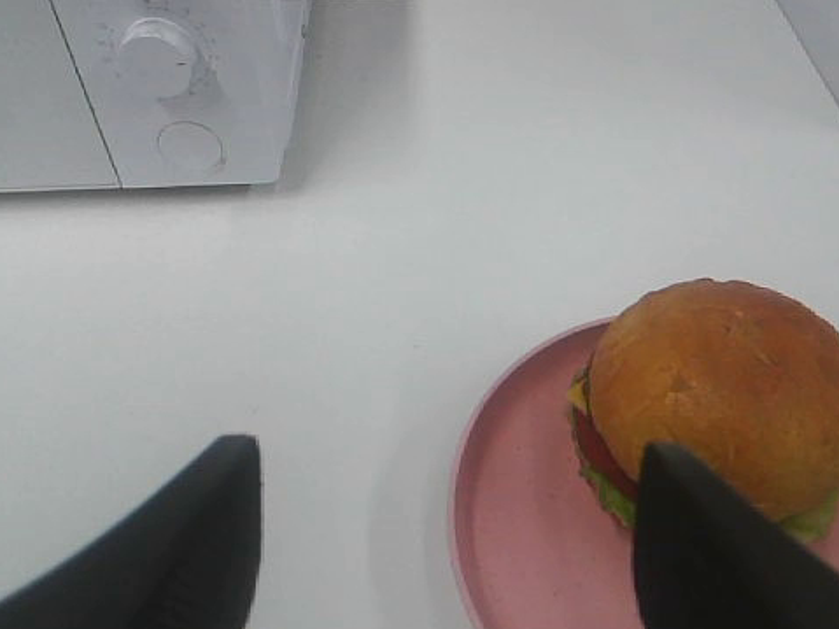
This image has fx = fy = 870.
[request] Forward gap along the gripper's pointing direction between gripper tips and the burger at (727, 384)?
A) 169 mm B) 31 mm C) 96 mm D) 55 mm
[reply] A) 169 mm
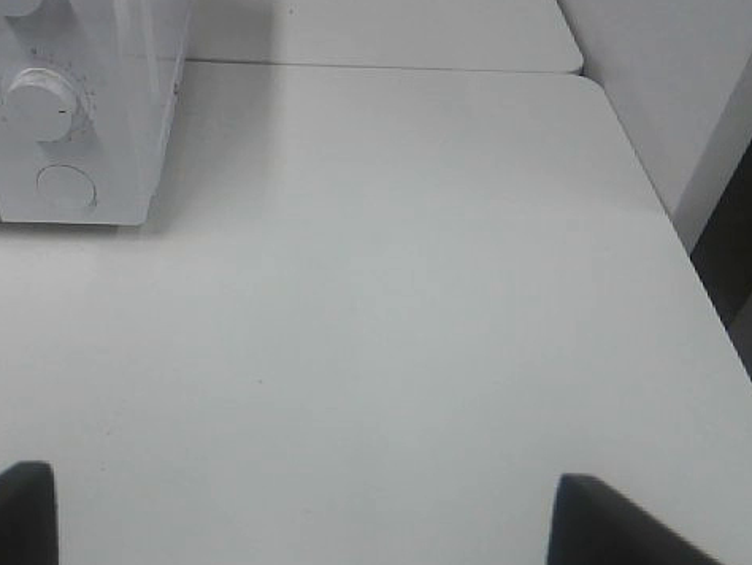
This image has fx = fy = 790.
[request] Forward gap along the gripper's pointing direction between gripper tips and the microwave at (108, 94)?
A) 1754 mm B) 364 mm C) 3849 mm D) 799 mm
[reply] B) 364 mm
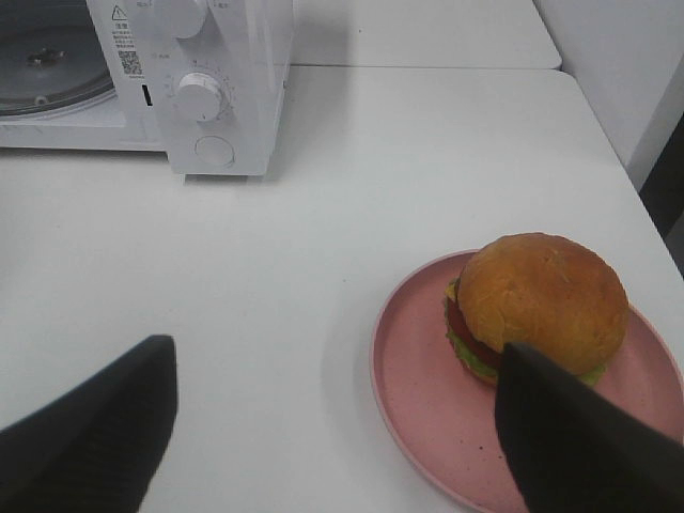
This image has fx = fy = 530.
[request] Forward gap along the gripper's pointing direction between gripper tips and the pink plate at (428, 401)?
A) 73 mm B) 194 mm C) 119 mm
[reply] B) 194 mm
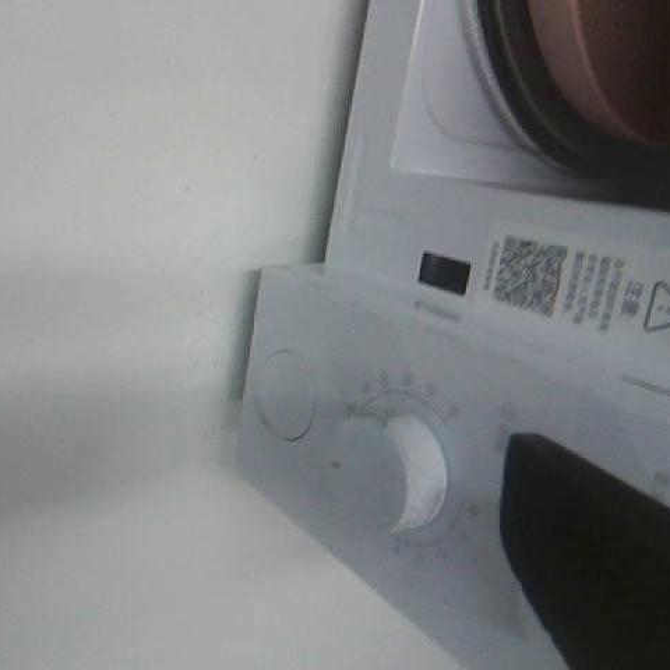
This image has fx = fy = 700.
[request] Forward gap along the gripper's pointing direction between gripper tips and the white dial at (406, 473)?
A) 75 mm B) 110 mm
[reply] A) 75 mm
